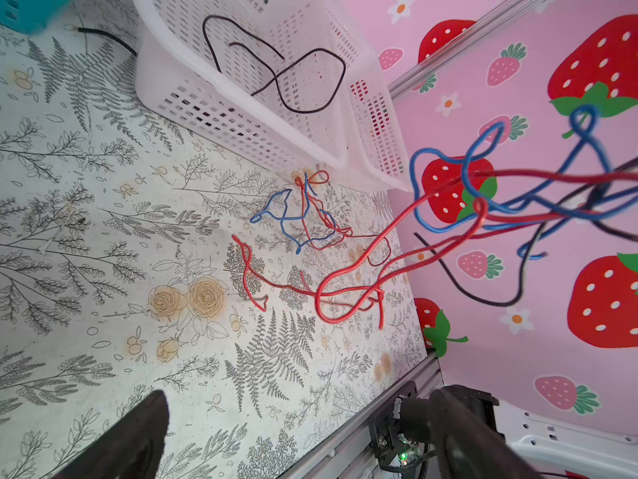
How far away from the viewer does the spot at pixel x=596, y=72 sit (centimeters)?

The spot at pixel x=596, y=72 sits about 61 cm away.

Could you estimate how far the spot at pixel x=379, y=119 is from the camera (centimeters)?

Somewhere near 66 cm.

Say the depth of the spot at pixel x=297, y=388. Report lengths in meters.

Around 0.32 m.

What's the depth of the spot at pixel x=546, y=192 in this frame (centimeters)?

About 64 cm.

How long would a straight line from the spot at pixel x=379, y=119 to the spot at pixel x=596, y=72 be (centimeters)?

approx 44 cm

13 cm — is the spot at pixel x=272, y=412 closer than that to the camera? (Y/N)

N

